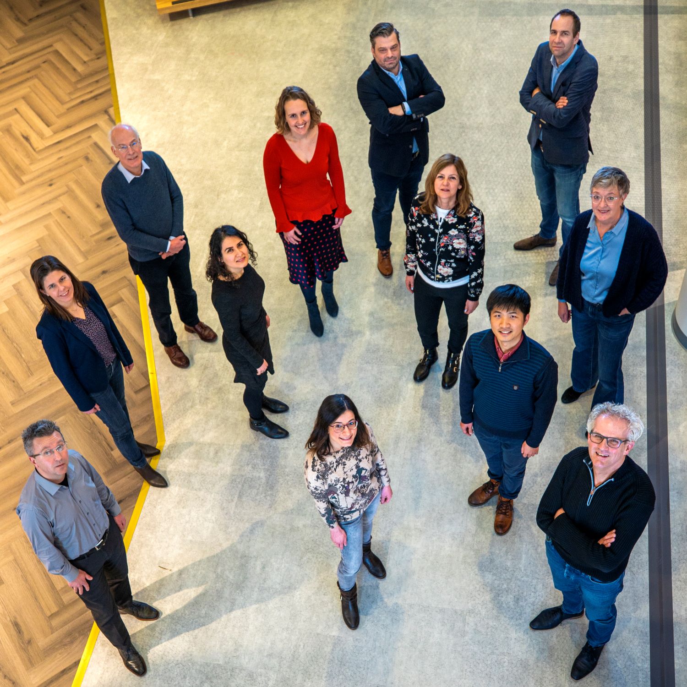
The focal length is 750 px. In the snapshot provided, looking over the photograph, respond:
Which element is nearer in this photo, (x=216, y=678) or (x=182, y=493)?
(x=216, y=678)

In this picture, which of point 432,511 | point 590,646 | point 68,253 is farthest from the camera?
point 68,253

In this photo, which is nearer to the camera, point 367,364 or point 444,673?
point 444,673

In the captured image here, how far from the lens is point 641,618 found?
3.99 meters

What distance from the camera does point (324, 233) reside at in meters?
5.01

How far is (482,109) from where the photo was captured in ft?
21.8

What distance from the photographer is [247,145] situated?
6699 mm

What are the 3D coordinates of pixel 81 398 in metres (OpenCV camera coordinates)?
(-1.47, 0.31, 4.20)

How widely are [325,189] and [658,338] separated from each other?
2466mm

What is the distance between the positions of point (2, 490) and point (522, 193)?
4.43 m

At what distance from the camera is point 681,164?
601 cm

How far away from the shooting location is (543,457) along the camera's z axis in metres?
4.64

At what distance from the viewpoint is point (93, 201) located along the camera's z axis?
6590 mm

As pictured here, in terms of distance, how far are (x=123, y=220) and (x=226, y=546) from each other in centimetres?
209

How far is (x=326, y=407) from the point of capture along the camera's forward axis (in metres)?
3.24

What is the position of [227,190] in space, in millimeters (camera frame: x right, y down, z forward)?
(-988, -1304, 6387)

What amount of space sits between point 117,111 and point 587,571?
19.8 feet

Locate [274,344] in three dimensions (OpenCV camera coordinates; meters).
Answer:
(-0.50, 0.01, 5.42)

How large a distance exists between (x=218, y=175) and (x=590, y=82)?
127 inches

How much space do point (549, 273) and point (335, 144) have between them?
191cm

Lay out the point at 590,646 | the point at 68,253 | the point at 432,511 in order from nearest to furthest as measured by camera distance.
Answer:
the point at 590,646, the point at 432,511, the point at 68,253

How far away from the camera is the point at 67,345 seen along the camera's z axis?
4047 millimetres
